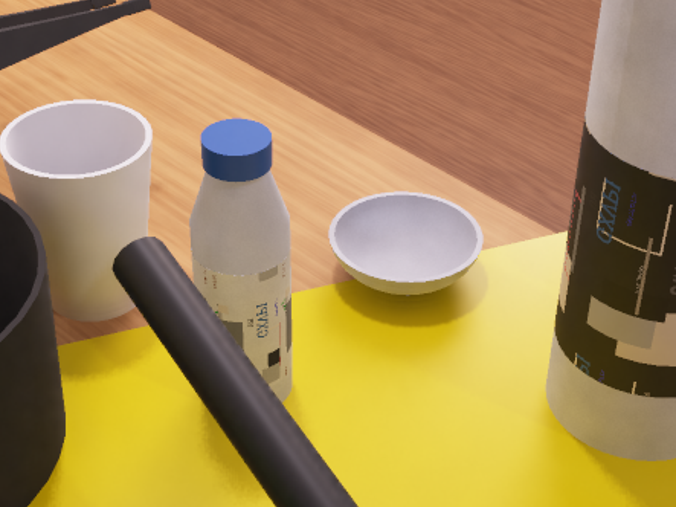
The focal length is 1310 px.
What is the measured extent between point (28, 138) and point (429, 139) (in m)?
1.913

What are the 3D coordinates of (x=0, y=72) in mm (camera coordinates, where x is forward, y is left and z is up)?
(887, 224, 120)

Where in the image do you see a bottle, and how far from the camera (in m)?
(244, 246), 0.565 m

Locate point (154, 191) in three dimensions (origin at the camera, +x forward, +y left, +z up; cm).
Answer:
(77.6, 10.7, 3.6)

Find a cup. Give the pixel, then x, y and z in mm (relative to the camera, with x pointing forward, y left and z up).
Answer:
(83,203), at (625, 120, 23)

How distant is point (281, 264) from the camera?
1.911 ft

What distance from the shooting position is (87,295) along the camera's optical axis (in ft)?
2.186

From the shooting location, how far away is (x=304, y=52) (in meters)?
2.816

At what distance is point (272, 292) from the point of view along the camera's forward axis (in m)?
0.586

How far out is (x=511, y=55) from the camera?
9.259 ft

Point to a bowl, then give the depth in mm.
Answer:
[405, 242], 731 mm

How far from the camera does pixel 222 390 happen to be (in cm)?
44.8

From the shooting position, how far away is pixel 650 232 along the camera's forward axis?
20.79 inches

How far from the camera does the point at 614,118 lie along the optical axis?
0.516 m
